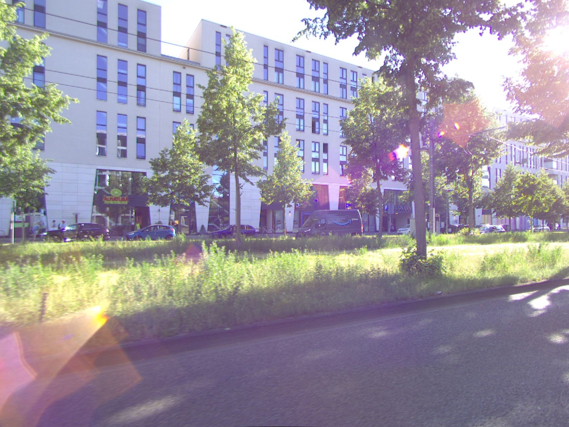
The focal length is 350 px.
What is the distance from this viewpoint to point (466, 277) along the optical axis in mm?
7331

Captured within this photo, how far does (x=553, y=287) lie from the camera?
7.95 metres

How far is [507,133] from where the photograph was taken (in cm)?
1327

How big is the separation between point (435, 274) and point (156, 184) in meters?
22.6

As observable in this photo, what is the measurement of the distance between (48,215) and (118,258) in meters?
28.4

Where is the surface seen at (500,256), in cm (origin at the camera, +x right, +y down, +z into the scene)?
(591, 114, 966)

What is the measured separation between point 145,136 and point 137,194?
6.35m

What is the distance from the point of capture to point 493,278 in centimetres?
765

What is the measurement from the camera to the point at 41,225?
30.8m

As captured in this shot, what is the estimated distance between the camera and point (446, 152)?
28.0 m

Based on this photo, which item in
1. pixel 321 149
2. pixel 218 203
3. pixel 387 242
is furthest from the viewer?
pixel 321 149

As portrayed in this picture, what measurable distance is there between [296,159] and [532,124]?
21745 mm

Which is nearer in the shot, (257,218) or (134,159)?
(134,159)

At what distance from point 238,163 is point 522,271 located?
1283cm

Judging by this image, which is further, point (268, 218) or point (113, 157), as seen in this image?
point (268, 218)

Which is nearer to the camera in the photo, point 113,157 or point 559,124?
point 559,124

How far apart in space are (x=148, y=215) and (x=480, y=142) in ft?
122

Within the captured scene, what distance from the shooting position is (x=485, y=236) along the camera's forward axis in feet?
85.1

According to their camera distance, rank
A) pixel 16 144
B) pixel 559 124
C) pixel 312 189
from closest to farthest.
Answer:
pixel 559 124 → pixel 16 144 → pixel 312 189

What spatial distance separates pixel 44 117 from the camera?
1415 cm

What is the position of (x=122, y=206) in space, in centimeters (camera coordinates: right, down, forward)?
(-1899, -80, 4086)

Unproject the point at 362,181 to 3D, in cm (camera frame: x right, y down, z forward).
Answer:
(844, -334, 3817)

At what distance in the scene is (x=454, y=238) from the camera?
23.3m
